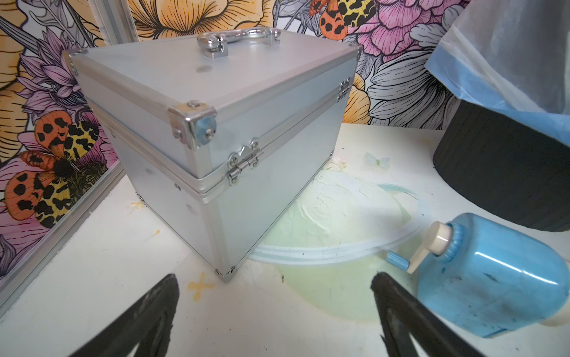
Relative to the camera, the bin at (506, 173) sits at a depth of 0.25 m.
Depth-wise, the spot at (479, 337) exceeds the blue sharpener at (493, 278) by 0.03 m.
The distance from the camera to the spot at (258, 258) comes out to 0.21 m.
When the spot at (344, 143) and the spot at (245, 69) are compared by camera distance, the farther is the spot at (344, 143).
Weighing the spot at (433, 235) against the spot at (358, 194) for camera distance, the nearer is the spot at (433, 235).
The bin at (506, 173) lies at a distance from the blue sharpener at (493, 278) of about 0.19 m.
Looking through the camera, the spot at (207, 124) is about 0.10 m away.
